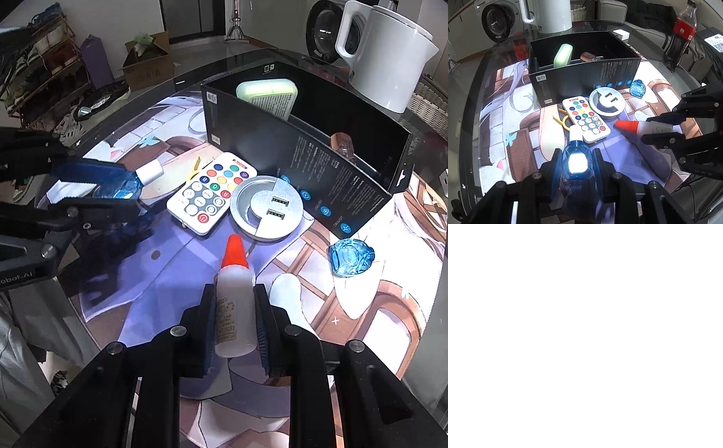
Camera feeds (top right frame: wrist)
the bench seen at <476, 98> distance to camera ... 8.6 inches
depth reading for the remote seen at <585, 119> ... 6.9 inches
the pale green case seen at <563, 54> distance to camera ... 6.2 inches
point <583, 36> camera depth ... 9.1 inches
depth diff the black box seen at <584, 79> - the blue bottle seen at <576, 161> ... 3.0 inches
camera-to-point <514, 172> distance ... 5.6 inches
